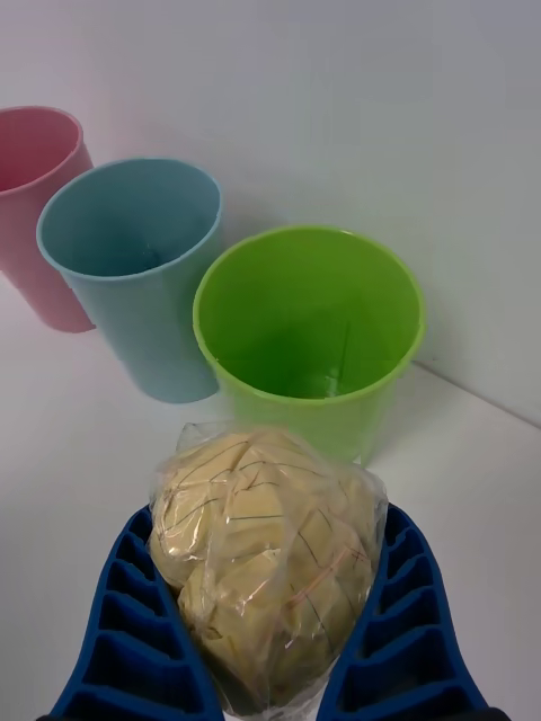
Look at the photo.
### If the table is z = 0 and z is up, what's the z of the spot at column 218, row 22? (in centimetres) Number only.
29.6

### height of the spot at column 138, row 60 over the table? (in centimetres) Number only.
24.1

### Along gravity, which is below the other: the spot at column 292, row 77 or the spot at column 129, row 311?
spot at column 129, row 311

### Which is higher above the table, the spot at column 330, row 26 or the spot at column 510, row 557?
spot at column 330, row 26

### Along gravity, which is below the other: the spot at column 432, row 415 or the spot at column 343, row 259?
spot at column 432, row 415

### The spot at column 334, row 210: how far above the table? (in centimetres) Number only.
15.2

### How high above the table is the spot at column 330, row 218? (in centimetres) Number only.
14.0

